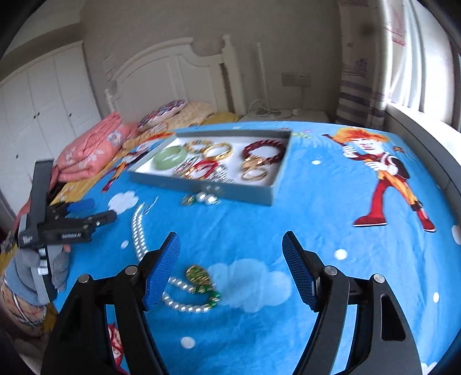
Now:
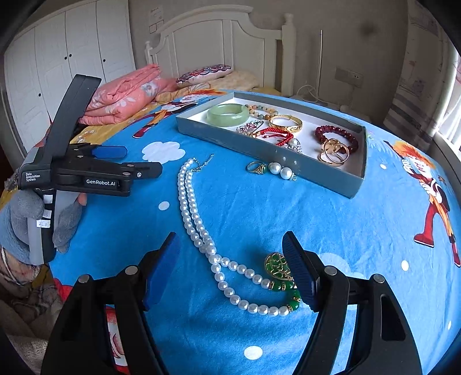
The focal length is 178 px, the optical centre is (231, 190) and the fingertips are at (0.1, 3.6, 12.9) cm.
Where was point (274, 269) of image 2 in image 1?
[194, 277]
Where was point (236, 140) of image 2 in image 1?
[171, 181]
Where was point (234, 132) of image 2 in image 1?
[169, 176]
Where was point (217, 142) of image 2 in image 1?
[160, 186]
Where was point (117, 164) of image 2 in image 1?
[81, 219]
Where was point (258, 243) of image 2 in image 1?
[186, 259]
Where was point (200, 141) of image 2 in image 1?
[149, 187]
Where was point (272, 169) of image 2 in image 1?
[198, 198]
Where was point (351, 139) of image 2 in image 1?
[280, 147]
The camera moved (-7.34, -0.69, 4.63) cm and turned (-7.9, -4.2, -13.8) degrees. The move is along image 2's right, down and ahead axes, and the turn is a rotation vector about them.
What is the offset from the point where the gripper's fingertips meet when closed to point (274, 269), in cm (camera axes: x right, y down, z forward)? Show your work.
Same point in image 1: (194, 277)
Lens distortion: too large to triangulate
Depth: about 12.2 cm
Right of the camera: about 3.2 cm
Down from the camera: about 5.9 cm
Offset = (right, down, depth) - fingertips = (3.2, 5.9, 12.2) - (0.1, 3.6, 12.9) = (3.1, 2.3, -0.7) cm
Between the fingers? no
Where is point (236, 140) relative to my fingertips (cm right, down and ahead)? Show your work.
Same point in image 1: (171, 181)
Lens distortion: too large to triangulate
Depth: about 22.3 cm
Right of the camera: about 0.6 cm
Down from the camera: about -6.5 cm
Offset = (right, down, depth) - fingertips = (0.6, -6.5, 22.3) - (0.1, 3.6, 12.9) = (0.5, -10.1, 9.4) cm
Between the fingers? no
